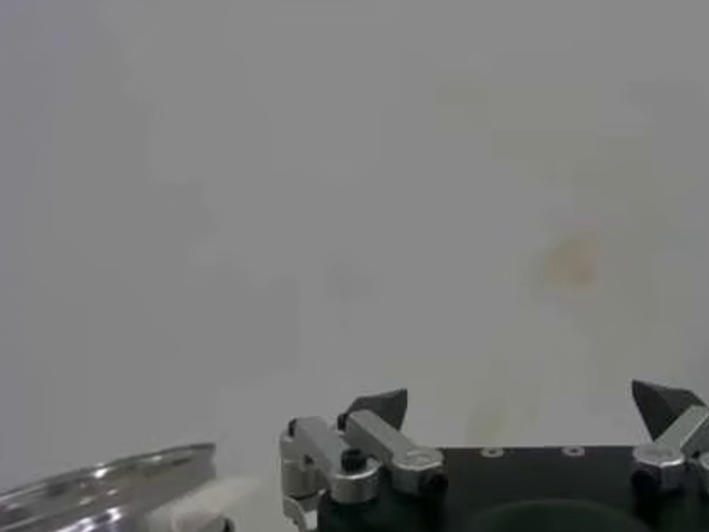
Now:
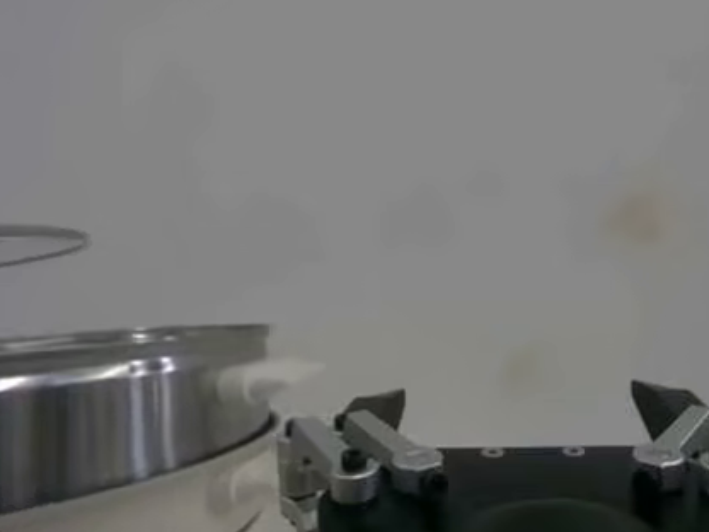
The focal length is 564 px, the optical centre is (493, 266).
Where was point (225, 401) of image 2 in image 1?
[176, 531]
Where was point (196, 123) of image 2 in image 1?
[160, 248]
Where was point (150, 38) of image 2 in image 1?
[108, 180]
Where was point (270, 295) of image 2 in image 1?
[250, 393]
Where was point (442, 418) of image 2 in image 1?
hidden
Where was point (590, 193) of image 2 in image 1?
[526, 246]
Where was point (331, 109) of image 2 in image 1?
[276, 214]
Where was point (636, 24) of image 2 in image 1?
[542, 81]
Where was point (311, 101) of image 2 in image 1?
[257, 209]
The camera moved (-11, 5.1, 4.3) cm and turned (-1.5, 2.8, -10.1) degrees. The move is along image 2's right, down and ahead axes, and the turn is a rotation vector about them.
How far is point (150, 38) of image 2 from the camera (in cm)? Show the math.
Same point in image 1: (108, 180)
Lens distortion: small
With the camera's turn undone = (108, 180) rotated by (1.5, -2.8, 10.1) degrees = (87, 90)
Disparity in x = 87 - 150 = -63 px
Pixels from centre = 87 - 493 = -406 px
Depth = (focal length * move right - pixels from centre * move ahead) / disparity = (564 * (-11) - (-406) * 4.3) / (-63) = (-6204 - (-1745.8)) / (-63) = -4458.2 / (-63) = 70.8 cm
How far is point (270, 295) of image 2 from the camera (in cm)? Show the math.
Same point in image 1: (250, 393)
Lens distortion: small
With the camera's turn undone = (250, 393) rotated by (1.5, -2.8, 10.1) degrees = (200, 333)
Disparity in x = 200 - 270 = -70 px
Pixels from centre = 200 - 493 = -293 px
Depth = (focal length * move right - pixels from centre * move ahead) / disparity = (564 * (-11) - (-293) * 4.3) / (-70) = (-6204 - (-1259.9)) / (-70) = -4944.1 / (-70) = 70.6 cm
